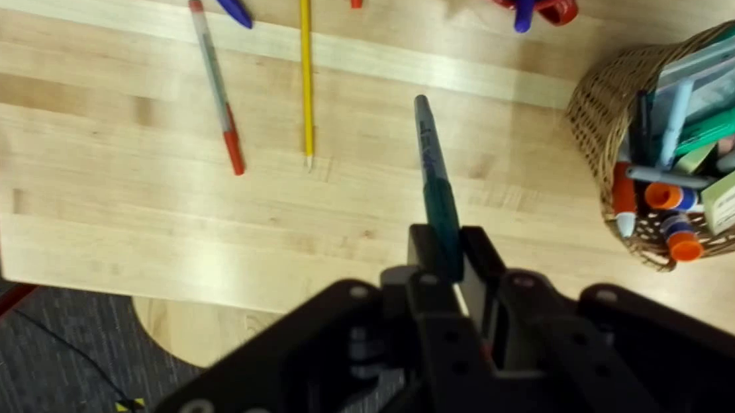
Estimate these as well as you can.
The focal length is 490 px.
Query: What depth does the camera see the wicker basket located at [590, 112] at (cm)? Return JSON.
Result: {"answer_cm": 39}
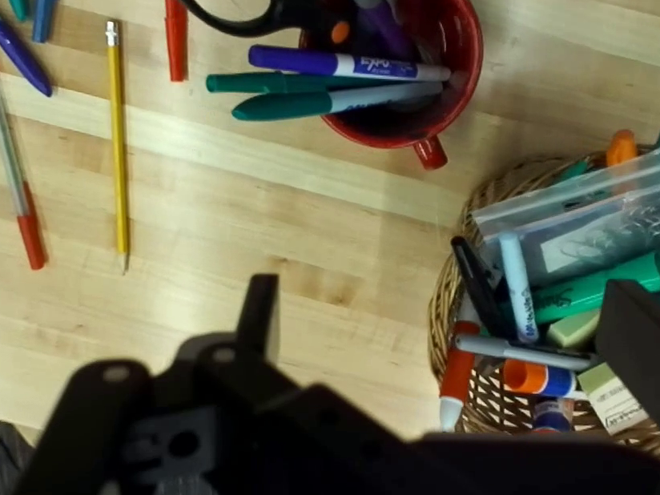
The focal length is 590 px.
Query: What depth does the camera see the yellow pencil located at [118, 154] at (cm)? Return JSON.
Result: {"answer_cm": 40}
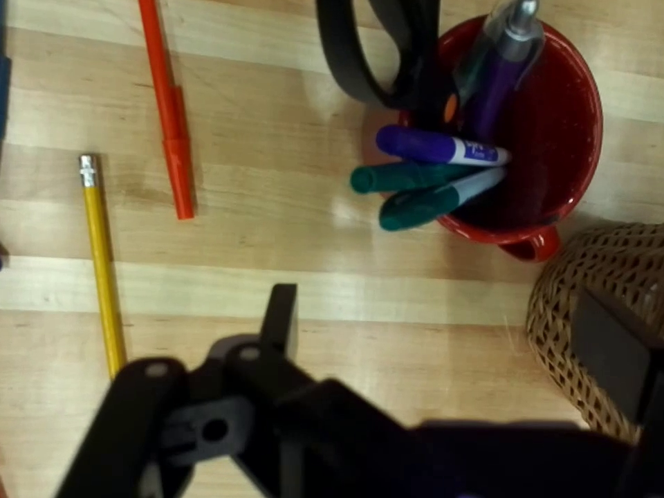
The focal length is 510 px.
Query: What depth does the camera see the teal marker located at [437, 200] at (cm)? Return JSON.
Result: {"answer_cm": 18}
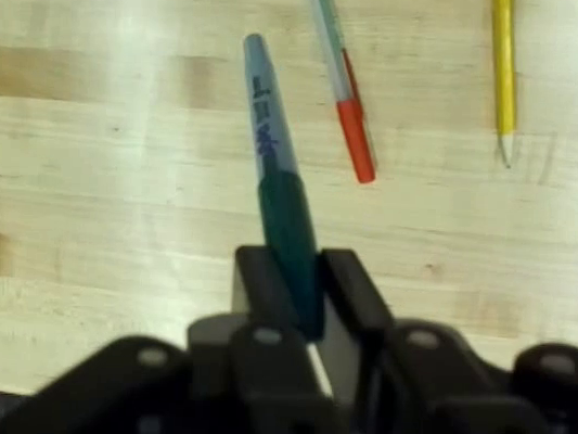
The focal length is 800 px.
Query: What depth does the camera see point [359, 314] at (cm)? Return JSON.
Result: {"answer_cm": 14}
